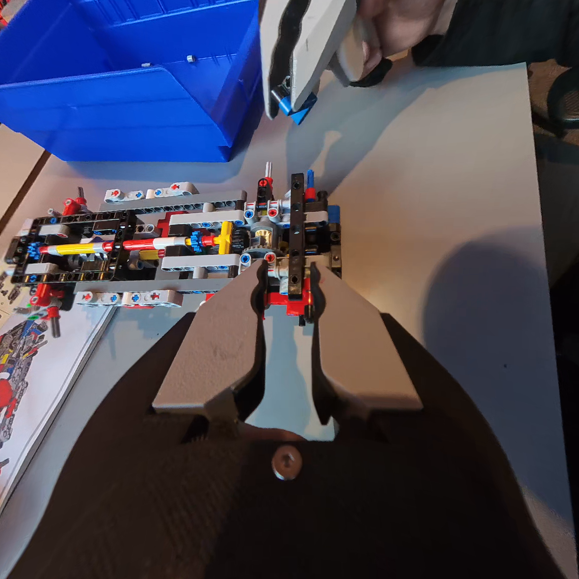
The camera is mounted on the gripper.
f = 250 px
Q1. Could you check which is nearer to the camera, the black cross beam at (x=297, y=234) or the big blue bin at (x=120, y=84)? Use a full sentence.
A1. Of the black cross beam at (x=297, y=234) and the big blue bin at (x=120, y=84), nearest the camera position is the black cross beam.

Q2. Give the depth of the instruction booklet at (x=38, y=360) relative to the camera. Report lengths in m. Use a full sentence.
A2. The range from the camera to the instruction booklet at (x=38, y=360) is 0.241 m.

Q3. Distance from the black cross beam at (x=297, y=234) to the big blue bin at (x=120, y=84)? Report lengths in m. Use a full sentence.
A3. The real-world distance between the big blue bin at (x=120, y=84) and the black cross beam at (x=297, y=234) is approximately 0.201 m.

